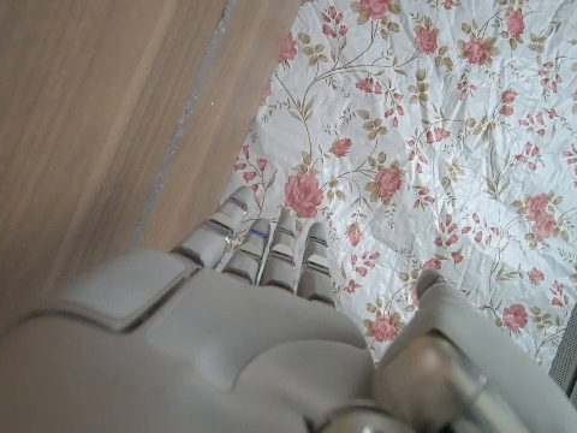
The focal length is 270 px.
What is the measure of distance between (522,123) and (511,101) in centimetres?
4.9

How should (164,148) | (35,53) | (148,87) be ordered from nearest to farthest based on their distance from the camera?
(35,53) < (148,87) < (164,148)

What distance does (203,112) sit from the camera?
29.6 cm

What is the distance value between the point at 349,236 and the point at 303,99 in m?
0.267

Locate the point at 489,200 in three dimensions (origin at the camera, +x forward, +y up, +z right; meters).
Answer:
(0.551, 0.032, 0.433)

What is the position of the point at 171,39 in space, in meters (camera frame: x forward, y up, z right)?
(0.201, 0.118, -0.084)

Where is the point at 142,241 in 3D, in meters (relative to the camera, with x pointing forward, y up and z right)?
(0.276, -0.023, -0.146)

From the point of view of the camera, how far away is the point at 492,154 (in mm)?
551

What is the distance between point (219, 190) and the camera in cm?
47.3

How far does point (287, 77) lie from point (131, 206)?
15.88 inches

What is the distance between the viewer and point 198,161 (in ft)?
1.106

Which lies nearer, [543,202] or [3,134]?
[3,134]

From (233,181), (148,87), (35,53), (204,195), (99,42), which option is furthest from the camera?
(233,181)

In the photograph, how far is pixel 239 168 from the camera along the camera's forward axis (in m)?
0.524

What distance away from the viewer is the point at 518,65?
552 mm

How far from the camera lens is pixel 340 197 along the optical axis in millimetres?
537

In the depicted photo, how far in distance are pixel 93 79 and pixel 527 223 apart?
751 mm

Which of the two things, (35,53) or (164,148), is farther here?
(164,148)

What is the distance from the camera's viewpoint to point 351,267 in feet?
1.752

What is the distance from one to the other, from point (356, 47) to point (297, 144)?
21.6 cm

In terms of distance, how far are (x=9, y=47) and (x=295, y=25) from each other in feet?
1.705

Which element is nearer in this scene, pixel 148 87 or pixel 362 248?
pixel 148 87

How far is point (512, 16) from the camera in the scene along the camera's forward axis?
0.549 meters
